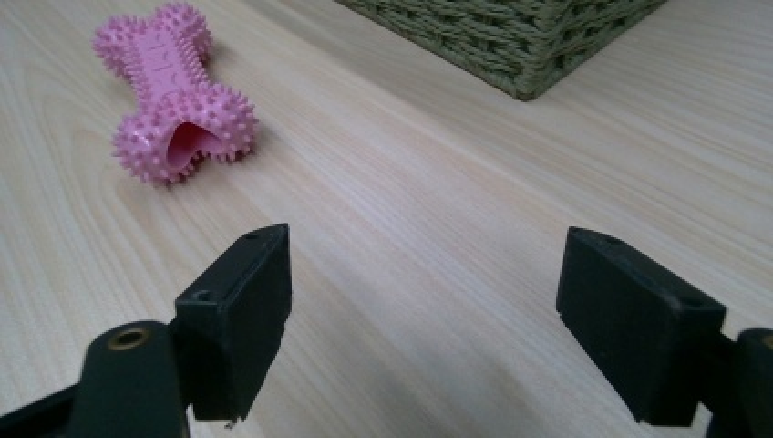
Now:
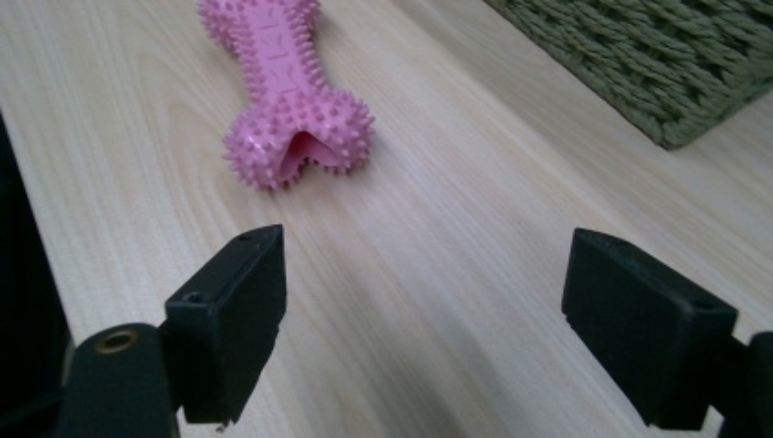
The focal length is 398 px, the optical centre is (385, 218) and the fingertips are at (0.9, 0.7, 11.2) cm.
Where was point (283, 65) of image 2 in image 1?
[167, 74]
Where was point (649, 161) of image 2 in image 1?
[511, 112]
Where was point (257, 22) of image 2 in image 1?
[145, 46]
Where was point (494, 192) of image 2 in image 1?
[375, 156]
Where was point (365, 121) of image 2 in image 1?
[243, 106]
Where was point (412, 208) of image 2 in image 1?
[302, 181]
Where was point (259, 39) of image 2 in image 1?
[146, 57]
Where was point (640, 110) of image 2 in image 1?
[494, 72]
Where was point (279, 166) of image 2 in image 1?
[166, 154]
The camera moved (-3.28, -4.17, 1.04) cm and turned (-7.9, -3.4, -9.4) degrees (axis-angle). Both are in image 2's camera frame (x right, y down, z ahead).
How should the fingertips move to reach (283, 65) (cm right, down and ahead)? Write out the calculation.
Match in image 1: (167, 74)
Lens distortion: small
Corrected for the turn = (167, 74) rotated by (7.9, 3.4, 9.4) degrees = (215, -20)
Shift in y = -20 − 65 = -85 px
Pixels from centre = -20 − 218 = -238 px
Depth = (focal length × move down − pixels from centre × move ahead) ÷ shift = (398 × (-4.17) − (-238) × 1.04) ÷ (-85) = (-1659.66 − (-247.52)) ÷ (-85) = -1412.14 ÷ (-85) = 16.6 cm
Right of the camera = (x − centre x) × depth ÷ focal length = (283 − 385) × 16.6 ÷ 398 = -4.3 cm
Down from the camera = (y − centre y) × depth ÷ focal length = (65 − 218) × 16.6 ÷ 398 = -6.4 cm
Offset = (right, down, depth) − fingertips = (-4.3, -6.4, 16.6) − (0.9, 0.7, 11.2) = (-5.2, -7.1, 5.4) cm
Would the fingertips close on that exact spot? no
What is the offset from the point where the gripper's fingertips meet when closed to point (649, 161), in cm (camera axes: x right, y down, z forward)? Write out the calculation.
Match in image 1: (511, 112)
Lens distortion: small
Corrected for the turn = (511, 112) rotated by (7.9, 3.4, 9.4) degrees = (565, 74)
Shift in y = 74 − 161 = -87 px
Pixels from centre = 74 − 218 = -144 px
Depth = (focal length × move down − pixels from centre × move ahead) ÷ shift = (398 × (-4.17) − (-144) × 1.04) ÷ (-87) = (-1659.66 − (-149.76)) ÷ (-87) = -1509.9 ÷ (-87) = 17.4 cm
Right of the camera ≈ 11.7 cm
Down from the camera ≈ -2.5 cm
Offset = (right, down, depth) − fingertips = (11.7, -2.5, 17.4) − (0.9, 0.7, 11.2) = (10.8, -3.2, 6.2) cm
Would the fingertips close on that exact spot? no
